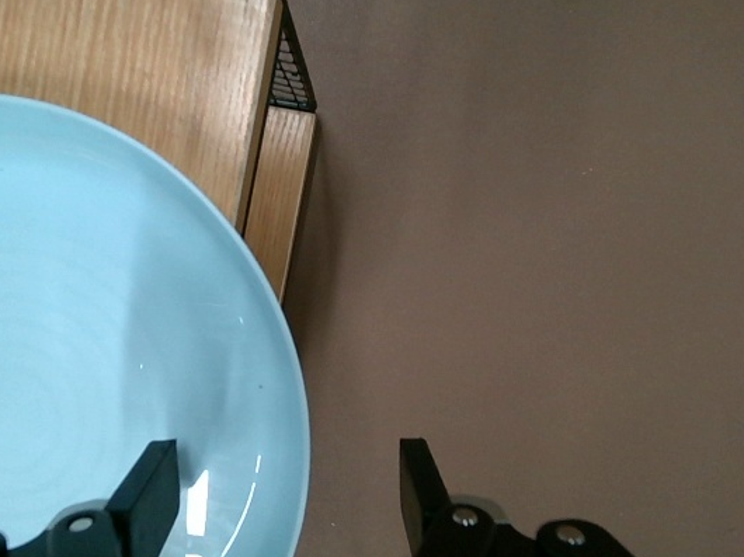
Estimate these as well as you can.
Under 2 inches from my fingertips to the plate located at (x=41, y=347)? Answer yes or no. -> No.
